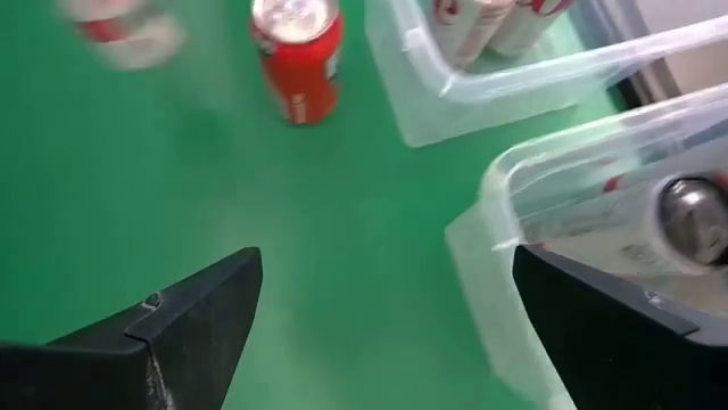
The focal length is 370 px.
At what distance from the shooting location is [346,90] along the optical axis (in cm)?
37.0

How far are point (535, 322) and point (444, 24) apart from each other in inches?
10.99

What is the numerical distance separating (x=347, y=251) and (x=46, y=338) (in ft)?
0.844

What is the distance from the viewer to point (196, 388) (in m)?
0.072

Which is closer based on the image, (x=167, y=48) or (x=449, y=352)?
(x=167, y=48)

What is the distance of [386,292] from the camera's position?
336 mm

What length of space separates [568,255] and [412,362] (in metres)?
0.158

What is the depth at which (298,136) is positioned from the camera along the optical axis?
0.355m

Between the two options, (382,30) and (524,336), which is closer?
(524,336)

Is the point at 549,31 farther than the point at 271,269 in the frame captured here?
Yes

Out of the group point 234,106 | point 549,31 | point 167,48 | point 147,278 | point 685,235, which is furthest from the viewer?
point 549,31

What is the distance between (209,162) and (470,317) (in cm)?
27.9

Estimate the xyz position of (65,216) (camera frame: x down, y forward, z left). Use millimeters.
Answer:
(11, 320, 260)

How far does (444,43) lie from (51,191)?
0.372 m

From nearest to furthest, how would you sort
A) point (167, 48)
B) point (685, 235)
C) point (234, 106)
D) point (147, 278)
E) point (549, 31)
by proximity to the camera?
point (685, 235)
point (167, 48)
point (147, 278)
point (234, 106)
point (549, 31)

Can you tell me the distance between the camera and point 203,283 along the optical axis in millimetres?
80

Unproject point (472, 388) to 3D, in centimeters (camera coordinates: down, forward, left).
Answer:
(16.3, 32.6, -9.7)

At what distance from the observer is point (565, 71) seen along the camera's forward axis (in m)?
0.226

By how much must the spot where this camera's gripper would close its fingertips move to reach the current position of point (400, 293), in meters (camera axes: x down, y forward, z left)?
(0.062, 0.228, -0.024)

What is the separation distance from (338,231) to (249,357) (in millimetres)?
131

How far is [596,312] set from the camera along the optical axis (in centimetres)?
7.9

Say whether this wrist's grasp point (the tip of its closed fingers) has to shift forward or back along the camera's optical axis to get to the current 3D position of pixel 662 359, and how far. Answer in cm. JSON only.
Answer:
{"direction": "back", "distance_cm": 4.5}

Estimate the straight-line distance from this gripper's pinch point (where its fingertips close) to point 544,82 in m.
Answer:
0.180

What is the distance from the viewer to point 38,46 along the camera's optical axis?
1.146ft

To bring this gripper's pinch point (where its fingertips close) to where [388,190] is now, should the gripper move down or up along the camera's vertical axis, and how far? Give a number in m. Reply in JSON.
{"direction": "up", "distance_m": 0.032}

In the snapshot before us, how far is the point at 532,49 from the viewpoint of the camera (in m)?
0.402

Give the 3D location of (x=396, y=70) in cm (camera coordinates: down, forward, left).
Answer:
(-13.6, 37.6, -3.4)
